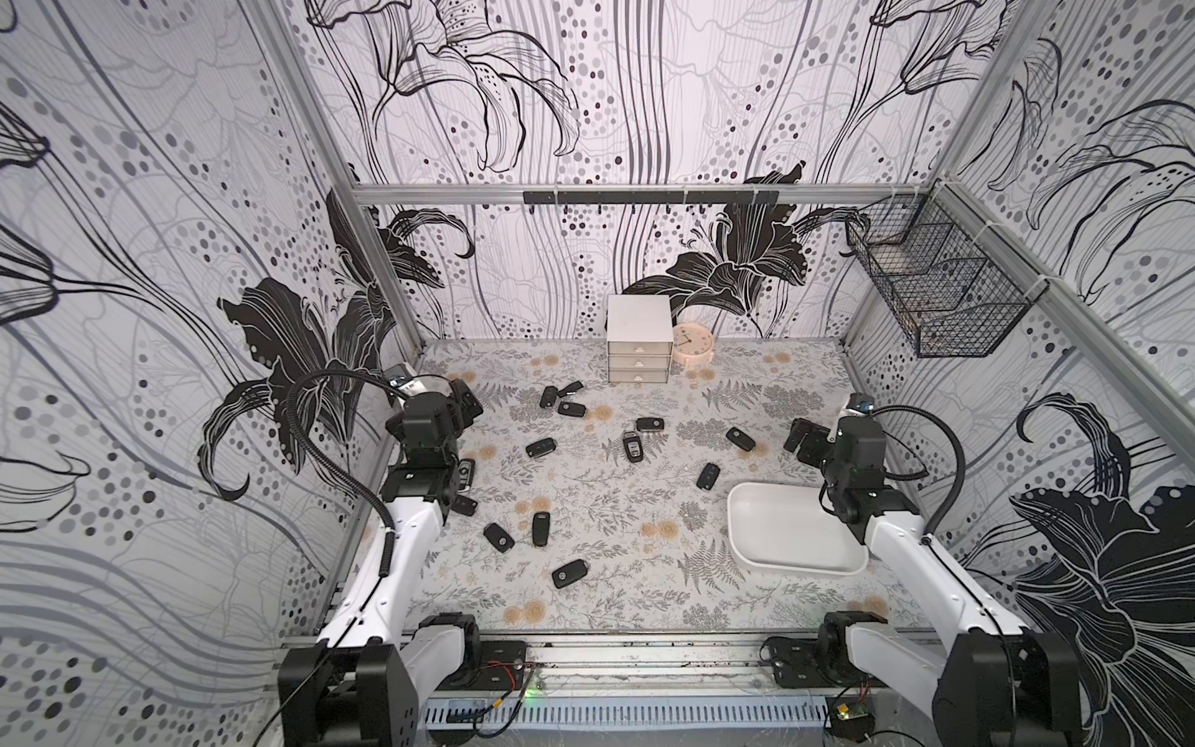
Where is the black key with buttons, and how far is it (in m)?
(547, 445), 1.019 m
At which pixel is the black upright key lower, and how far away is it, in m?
(541, 520), 0.903 m
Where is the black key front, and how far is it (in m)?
(566, 574), 0.834 m
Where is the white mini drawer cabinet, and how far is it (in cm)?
(640, 326), 106.9 cm
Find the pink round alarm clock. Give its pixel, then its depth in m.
(691, 342), 1.198 m
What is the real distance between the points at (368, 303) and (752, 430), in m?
0.927
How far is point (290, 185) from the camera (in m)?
0.779
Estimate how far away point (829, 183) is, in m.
0.944
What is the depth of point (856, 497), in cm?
61.7
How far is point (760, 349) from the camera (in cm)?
121.9
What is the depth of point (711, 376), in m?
1.159
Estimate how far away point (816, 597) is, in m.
0.819
